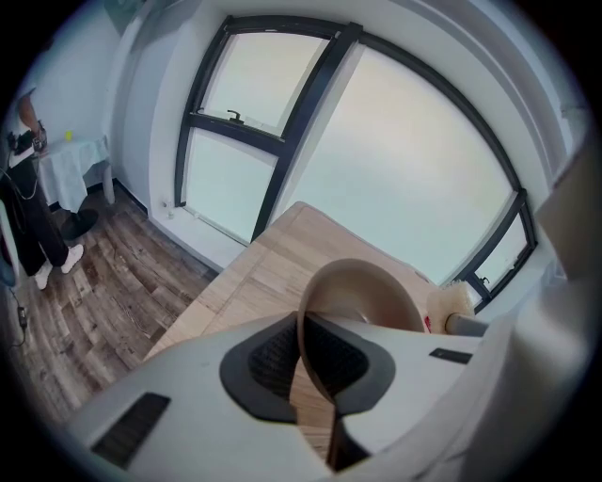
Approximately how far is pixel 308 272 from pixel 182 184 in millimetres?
1392

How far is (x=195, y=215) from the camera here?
3.620 feet

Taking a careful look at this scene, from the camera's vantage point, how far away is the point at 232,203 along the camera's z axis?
38.95 inches

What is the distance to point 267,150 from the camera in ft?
2.407

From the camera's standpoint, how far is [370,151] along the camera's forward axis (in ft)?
2.187

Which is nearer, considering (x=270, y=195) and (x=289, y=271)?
(x=289, y=271)

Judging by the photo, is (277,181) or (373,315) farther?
(277,181)

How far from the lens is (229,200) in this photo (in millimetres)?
982

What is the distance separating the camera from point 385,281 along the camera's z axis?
12.2 cm

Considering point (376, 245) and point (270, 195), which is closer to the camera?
point (270, 195)

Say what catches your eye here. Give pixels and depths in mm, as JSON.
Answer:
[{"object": "bowl", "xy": [362, 291], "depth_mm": 124}]

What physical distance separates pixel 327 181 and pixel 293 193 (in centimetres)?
23.4

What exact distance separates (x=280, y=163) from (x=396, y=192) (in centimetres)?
69.1

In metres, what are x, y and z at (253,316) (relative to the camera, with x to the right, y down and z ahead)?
(-0.057, 0.098, 0.158)

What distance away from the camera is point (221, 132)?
0.736m

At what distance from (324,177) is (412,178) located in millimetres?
523

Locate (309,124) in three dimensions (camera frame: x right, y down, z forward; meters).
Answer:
(0.055, -0.588, 0.623)

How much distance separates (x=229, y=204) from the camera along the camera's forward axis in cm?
100.1
